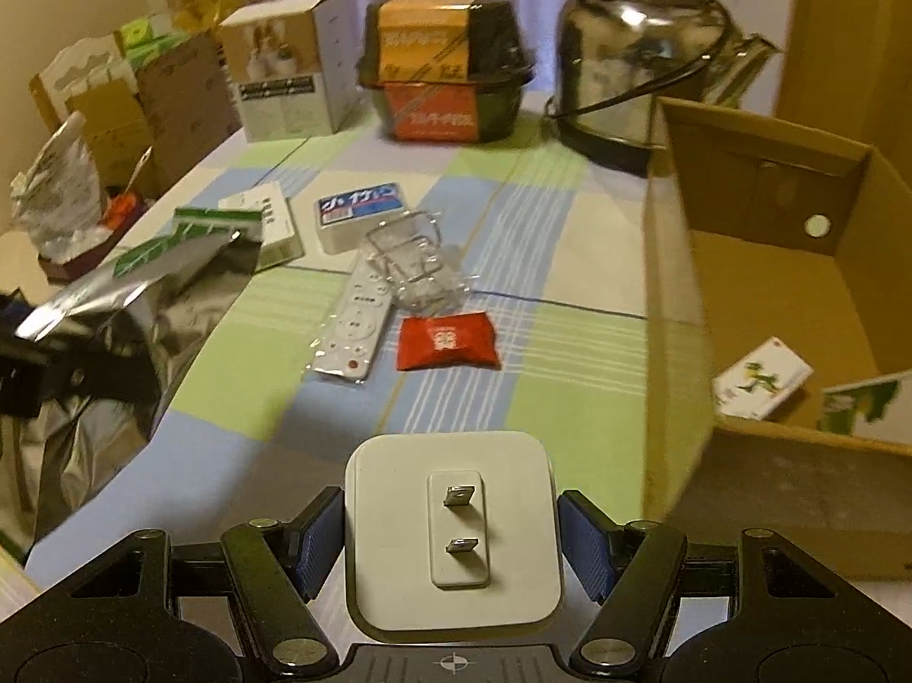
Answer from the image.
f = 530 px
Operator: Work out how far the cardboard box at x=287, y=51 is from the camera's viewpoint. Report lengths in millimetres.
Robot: 536 mm.
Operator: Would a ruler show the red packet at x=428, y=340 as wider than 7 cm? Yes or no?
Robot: No.
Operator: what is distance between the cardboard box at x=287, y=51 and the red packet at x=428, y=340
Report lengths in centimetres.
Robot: 45.3 cm.
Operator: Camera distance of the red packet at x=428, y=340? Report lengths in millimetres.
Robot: 360 mm.
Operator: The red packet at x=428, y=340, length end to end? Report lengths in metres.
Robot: 0.067 m.
